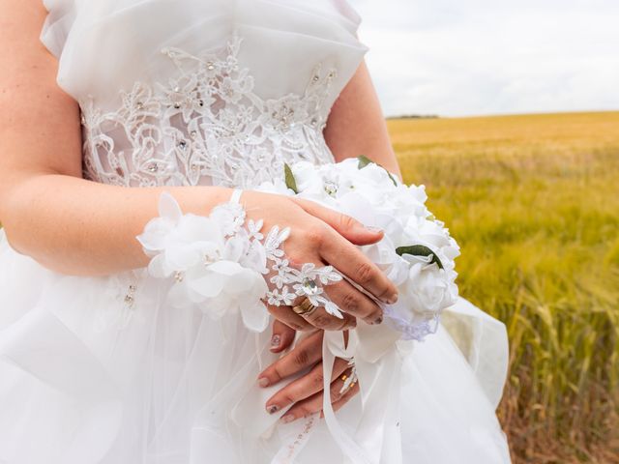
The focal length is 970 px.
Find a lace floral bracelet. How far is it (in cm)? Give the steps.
Pixel: (230, 263)
Edge pixels: (143, 232), (340, 313)
Span in pixels = √((340 - 143)² + (313 - 232)²) = 213 px
Actual span ≈ 22.0 cm
Distance from the camera = focal length × actual span / span in pixels = 970 × 22.0 / 213 = 100.2 cm
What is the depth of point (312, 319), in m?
1.015
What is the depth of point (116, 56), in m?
1.184
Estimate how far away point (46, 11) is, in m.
1.218
